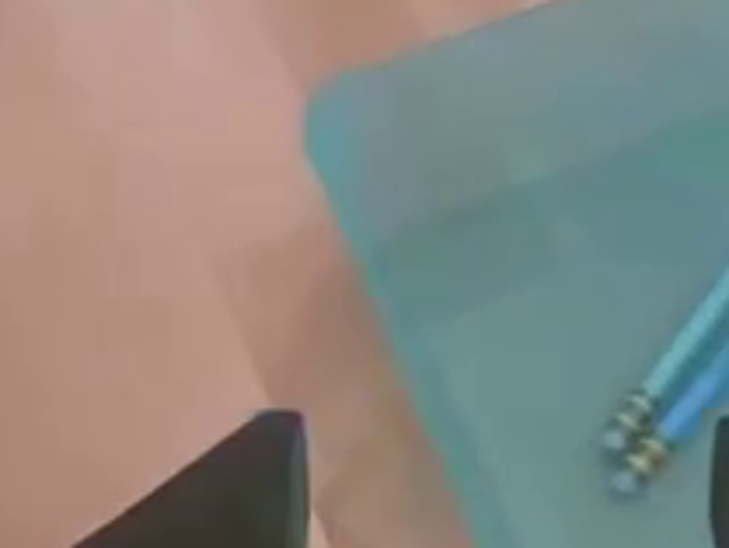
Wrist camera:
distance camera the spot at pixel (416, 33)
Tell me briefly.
It's roughly 377 mm from the lens.

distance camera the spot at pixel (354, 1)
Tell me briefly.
It's roughly 386 mm from the lens.

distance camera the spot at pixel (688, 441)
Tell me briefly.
It's roughly 302 mm from the lens.

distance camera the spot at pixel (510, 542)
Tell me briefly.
It's roughly 293 mm from the lens.

